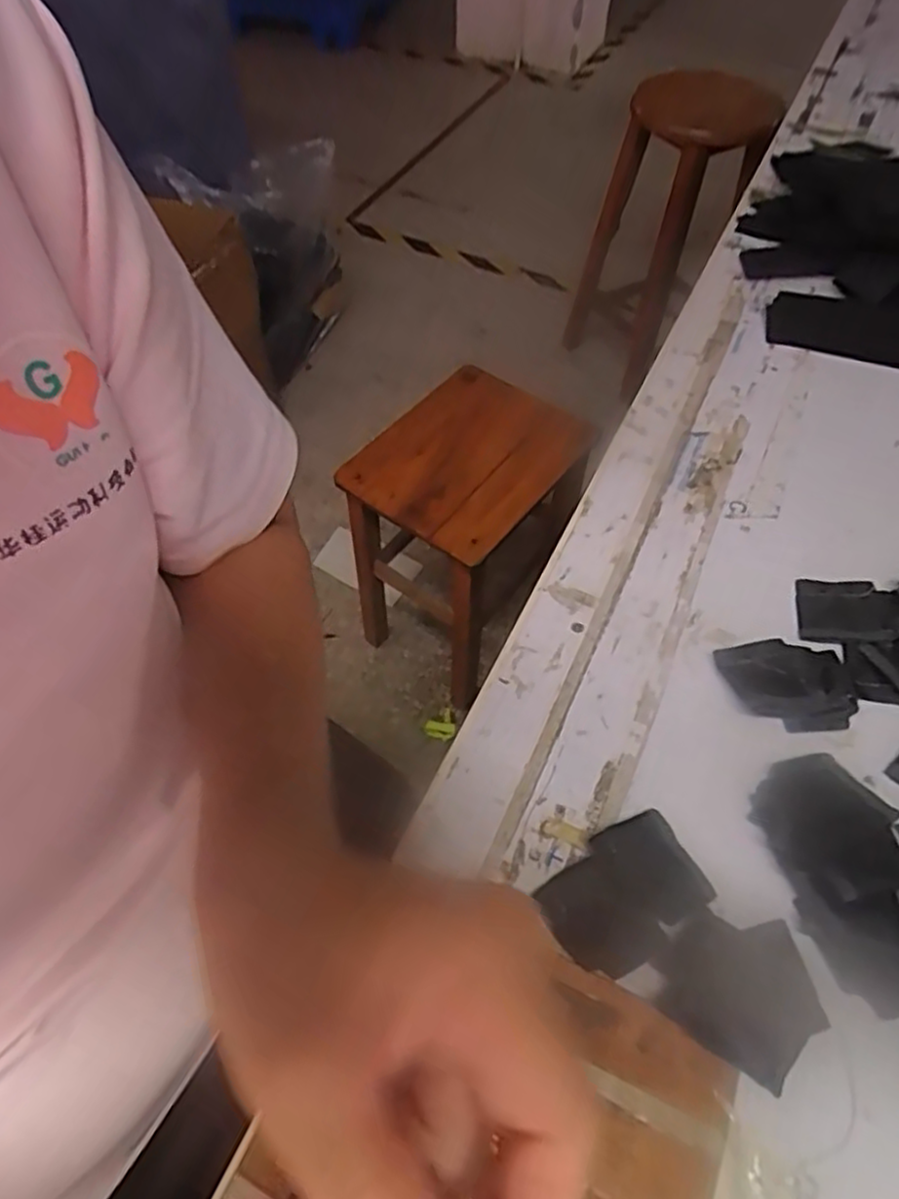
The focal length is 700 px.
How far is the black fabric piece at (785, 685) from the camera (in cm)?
42.3
